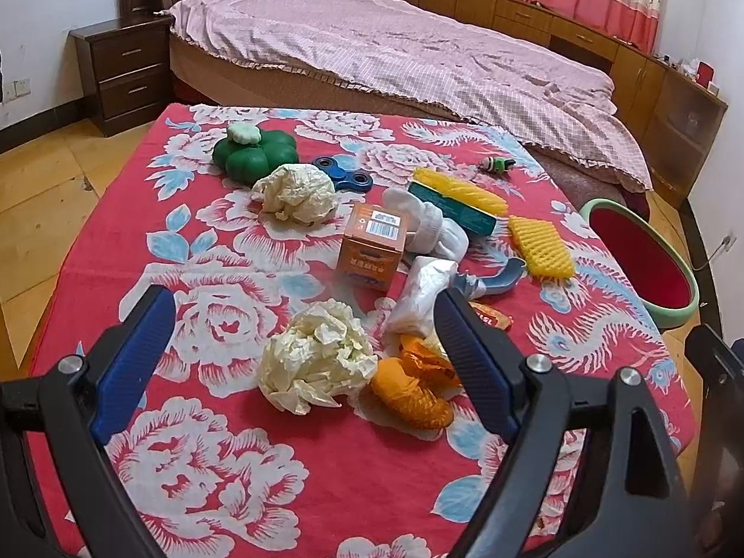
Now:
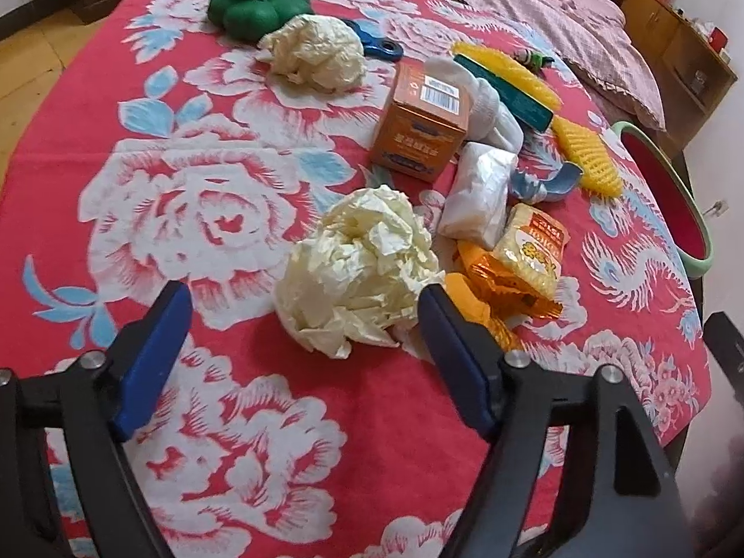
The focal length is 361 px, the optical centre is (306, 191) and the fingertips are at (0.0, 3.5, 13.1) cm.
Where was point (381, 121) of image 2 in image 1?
[339, 249]
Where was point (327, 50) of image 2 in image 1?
[303, 193]
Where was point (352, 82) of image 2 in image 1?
[325, 216]
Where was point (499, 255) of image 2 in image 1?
[426, 343]
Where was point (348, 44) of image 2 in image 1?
[320, 187]
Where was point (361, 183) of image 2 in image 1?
[326, 296]
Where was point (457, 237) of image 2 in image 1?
[400, 332]
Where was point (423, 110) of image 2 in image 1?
[367, 240]
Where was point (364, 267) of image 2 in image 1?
[313, 353]
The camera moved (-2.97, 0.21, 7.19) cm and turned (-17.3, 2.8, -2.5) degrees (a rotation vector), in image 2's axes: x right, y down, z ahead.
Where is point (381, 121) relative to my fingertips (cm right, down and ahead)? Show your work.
Same point in image 1: (339, 249)
Lens distortion: small
Corrected for the turn = (339, 249) rotated by (17.3, -2.8, 2.5) degrees = (321, 140)
Shift in x = 321 - 381 = -60 px
Pixels from centre = 321 - 306 = 15 px
Depth = (focal length × move right - pixels from centre × move ahead) / shift = (361 × (-2.97) - 15 × 7.19) / (-60) = (-1072.17 - 107.85) / (-60) = -1180.02 / (-60) = 19.7 cm
Right of the camera = (x - centre x) × depth / focal length = (381 - 306) × 19.7 / 361 = 4.1 cm
Down from the camera = (y - centre y) × depth / focal length = (121 - 191) × 19.7 / 361 = -3.8 cm
From the fingertips = (right, down, depth) - fingertips = (4.1, -3.8, 19.7) - (0.0, 3.5, 13.1) = (4.1, -7.3, 6.6) cm
Between the fingers? no
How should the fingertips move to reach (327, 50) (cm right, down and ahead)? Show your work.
Same point in image 1: (303, 193)
Lens distortion: small
Corrected for the turn = (303, 193) rotated by (17.3, -2.8, 2.5) degrees = (287, 80)
Shift in x = 287 - 327 = -40 px
Pixels from centre = 287 - 306 = -19 px
Depth = (focal length × move right - pixels from centre × move ahead) / shift = (361 × (-2.97) - (-19) × 7.19) / (-40) = (-1072.17 - (-136.61)) / (-40) = -935.56 / (-40) = 23.4 cm
Right of the camera ≈ 1.5 cm
Down from the camera ≈ -9.7 cm
From the fingertips = (right, down, depth) - fingertips = (1.5, -9.7, 23.4) - (0.0, 3.5, 13.1) = (1.5, -13.2, 10.3) cm
Between the fingers? no
